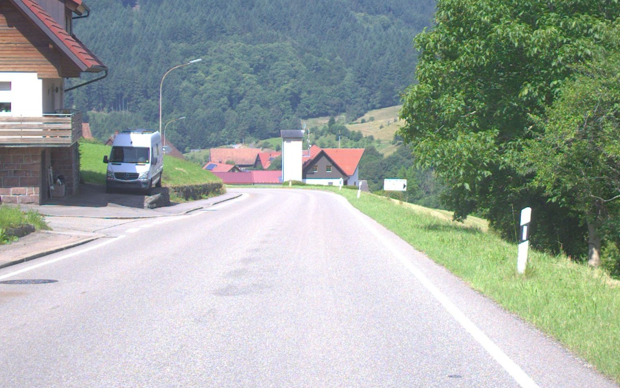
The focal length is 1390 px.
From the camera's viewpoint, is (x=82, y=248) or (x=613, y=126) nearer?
(x=82, y=248)

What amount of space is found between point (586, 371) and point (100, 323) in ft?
17.7

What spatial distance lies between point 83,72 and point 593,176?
102 feet

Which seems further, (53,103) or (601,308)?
(53,103)

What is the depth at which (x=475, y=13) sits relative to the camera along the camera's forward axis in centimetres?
3308

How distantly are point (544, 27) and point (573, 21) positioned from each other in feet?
5.54

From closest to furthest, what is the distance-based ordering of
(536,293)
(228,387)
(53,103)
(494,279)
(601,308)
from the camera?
(228,387) → (601,308) → (536,293) → (494,279) → (53,103)

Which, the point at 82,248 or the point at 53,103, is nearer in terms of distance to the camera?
the point at 82,248

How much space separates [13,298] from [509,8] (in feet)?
57.7

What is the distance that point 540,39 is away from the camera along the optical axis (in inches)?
1225

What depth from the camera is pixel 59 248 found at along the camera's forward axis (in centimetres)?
2655

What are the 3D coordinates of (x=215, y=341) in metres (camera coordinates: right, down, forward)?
(-0.84, 1.31, 12.44)

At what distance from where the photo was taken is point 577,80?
31.1m

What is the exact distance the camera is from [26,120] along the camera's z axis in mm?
52324

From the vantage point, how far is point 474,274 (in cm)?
1994

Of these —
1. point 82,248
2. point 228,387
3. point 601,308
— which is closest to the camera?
point 228,387

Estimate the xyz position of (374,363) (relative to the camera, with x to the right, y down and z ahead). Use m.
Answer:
(0.52, 1.34, 11.08)

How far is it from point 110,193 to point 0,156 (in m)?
6.96

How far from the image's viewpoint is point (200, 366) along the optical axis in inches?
428

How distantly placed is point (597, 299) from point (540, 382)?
5538mm

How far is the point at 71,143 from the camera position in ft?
170

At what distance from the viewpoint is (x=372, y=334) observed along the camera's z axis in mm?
12876

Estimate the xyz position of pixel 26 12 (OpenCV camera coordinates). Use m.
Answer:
(-10.57, -6.73, 52.08)
